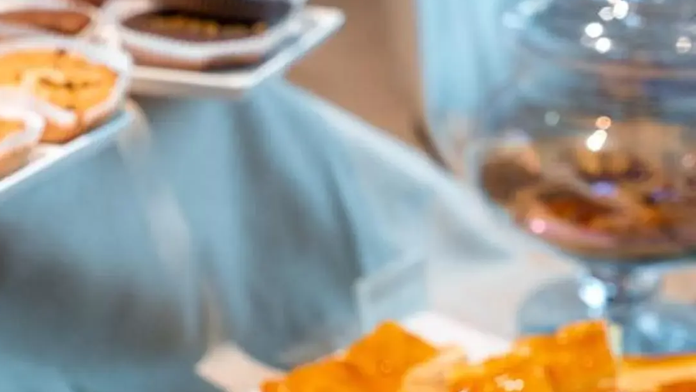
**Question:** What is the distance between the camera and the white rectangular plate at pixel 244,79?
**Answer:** 157 cm.

